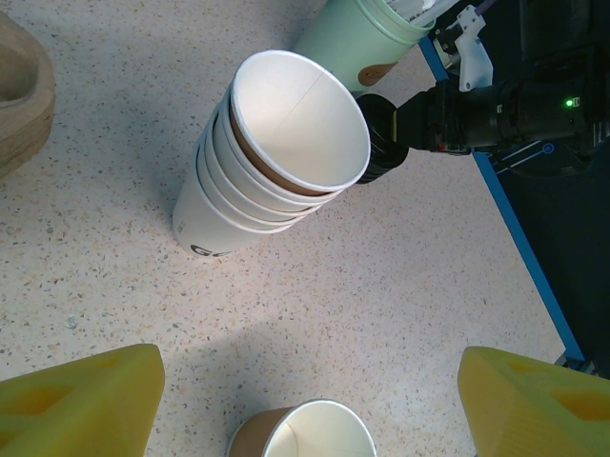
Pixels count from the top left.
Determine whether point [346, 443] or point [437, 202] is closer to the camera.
Point [346, 443]

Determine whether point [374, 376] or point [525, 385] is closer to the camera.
Point [525, 385]

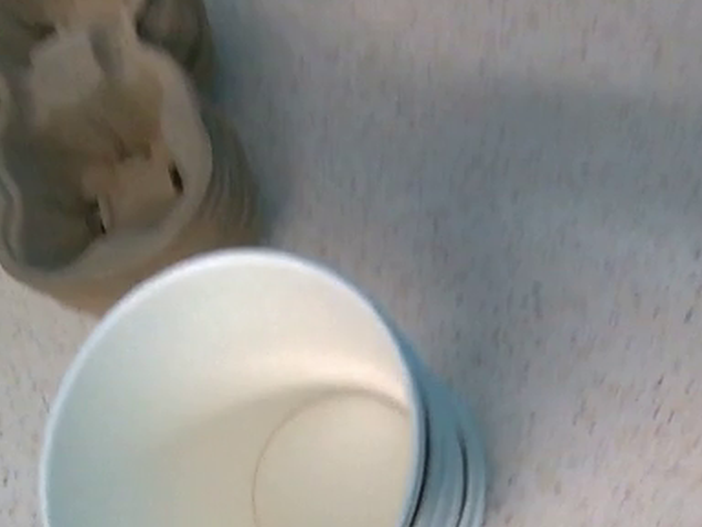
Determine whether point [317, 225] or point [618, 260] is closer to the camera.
Point [618, 260]

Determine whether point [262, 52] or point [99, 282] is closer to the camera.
Point [99, 282]

